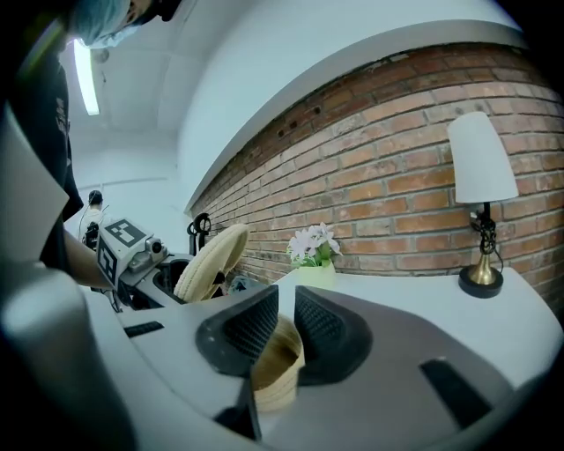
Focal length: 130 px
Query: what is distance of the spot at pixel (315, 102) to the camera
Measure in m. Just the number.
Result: 0.411
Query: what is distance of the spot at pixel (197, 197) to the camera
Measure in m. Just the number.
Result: 1.525
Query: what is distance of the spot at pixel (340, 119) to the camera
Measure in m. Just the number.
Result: 0.372
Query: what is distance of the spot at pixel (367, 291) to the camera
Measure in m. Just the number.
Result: 0.323
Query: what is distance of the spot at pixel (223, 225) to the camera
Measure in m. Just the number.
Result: 1.167
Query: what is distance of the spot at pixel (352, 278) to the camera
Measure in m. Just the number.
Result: 0.408
